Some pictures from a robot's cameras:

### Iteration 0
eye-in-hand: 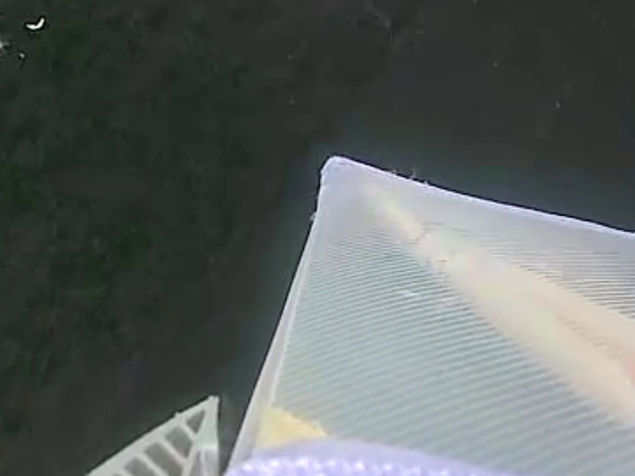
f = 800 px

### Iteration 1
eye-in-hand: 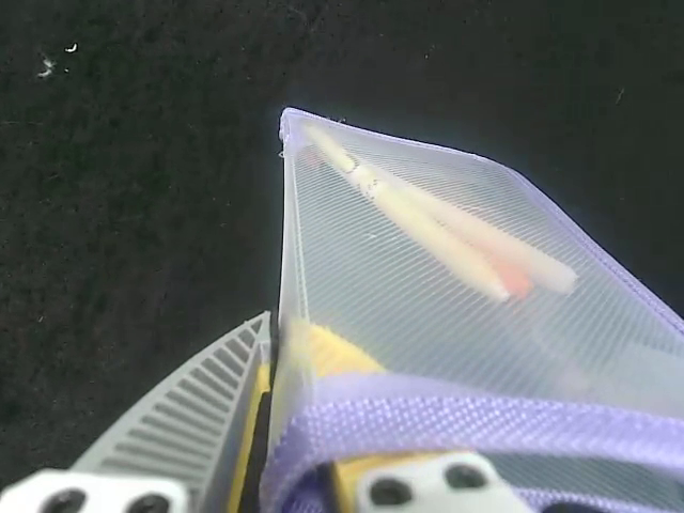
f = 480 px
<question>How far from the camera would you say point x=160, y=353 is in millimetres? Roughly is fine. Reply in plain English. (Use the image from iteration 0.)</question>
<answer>Close to 268 millimeters.</answer>
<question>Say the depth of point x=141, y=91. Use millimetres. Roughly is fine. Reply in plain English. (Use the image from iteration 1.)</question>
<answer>250 millimeters or so.</answer>
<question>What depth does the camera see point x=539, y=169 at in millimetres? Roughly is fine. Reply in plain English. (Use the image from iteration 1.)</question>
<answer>About 294 millimeters from the camera.</answer>
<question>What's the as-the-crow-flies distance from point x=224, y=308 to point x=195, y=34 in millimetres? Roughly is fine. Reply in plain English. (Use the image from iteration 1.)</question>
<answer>~144 millimeters</answer>
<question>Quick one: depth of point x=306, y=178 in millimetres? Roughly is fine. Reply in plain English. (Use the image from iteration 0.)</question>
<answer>That's 281 millimeters.</answer>
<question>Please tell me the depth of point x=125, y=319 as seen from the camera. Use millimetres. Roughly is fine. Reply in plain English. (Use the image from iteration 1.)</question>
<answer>Approximately 255 millimeters.</answer>
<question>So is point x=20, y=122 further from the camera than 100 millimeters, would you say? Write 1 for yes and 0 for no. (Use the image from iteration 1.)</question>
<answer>1</answer>
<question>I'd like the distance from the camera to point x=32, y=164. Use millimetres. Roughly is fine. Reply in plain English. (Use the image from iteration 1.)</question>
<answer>Its depth is about 243 millimeters.</answer>
